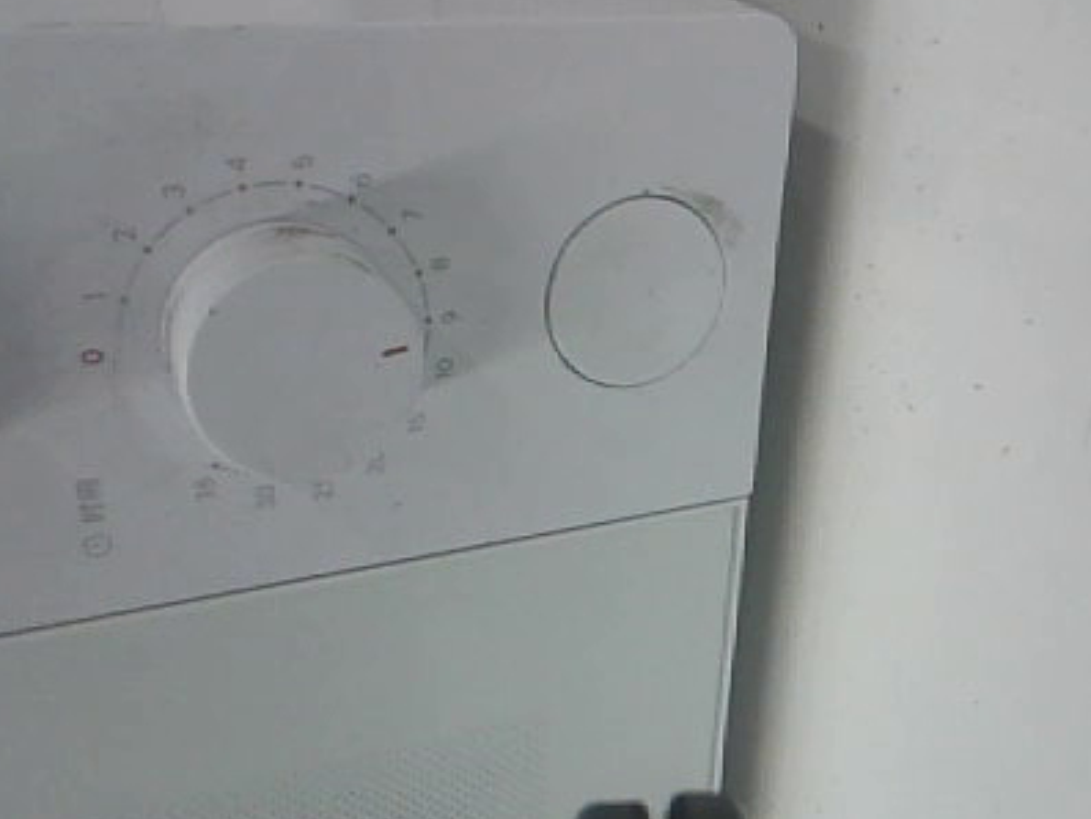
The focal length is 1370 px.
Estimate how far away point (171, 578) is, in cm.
23.4
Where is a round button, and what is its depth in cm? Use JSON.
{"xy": [638, 292], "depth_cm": 24.4}
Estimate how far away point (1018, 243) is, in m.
0.218
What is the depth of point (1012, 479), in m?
0.224
